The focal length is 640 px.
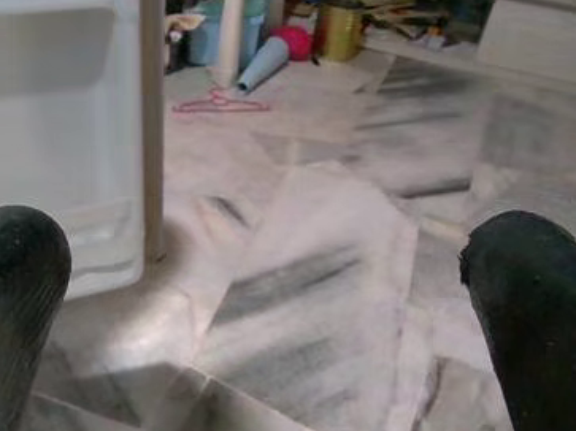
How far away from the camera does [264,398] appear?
0.973 meters

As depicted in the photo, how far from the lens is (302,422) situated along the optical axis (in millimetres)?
953

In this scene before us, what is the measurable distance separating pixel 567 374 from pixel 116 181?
0.649 metres

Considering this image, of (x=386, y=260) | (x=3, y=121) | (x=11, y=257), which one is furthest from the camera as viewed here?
(x=386, y=260)

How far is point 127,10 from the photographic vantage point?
547 millimetres

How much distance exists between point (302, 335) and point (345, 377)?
10.2cm

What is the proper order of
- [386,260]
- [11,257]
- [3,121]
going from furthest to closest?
[386,260], [3,121], [11,257]

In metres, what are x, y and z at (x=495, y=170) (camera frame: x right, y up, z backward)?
(0.489, 0.108, -1.601)

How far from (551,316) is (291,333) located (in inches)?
40.05

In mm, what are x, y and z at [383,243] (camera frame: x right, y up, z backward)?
(185, -55, -1312)

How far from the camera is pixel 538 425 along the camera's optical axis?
0.285ft

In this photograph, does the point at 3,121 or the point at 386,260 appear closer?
the point at 3,121

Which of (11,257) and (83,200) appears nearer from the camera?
(11,257)

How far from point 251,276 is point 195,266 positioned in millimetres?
103

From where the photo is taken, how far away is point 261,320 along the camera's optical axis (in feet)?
3.595

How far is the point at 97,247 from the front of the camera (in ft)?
2.260

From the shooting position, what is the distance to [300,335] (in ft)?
3.557

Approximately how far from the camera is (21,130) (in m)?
0.627

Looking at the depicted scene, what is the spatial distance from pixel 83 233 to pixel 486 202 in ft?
3.429

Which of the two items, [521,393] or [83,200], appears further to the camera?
[83,200]

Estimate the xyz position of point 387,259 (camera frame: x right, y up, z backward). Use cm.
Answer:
(18.9, -8.4, -127.7)

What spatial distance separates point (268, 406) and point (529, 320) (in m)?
0.919

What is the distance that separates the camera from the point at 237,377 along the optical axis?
0.996 metres
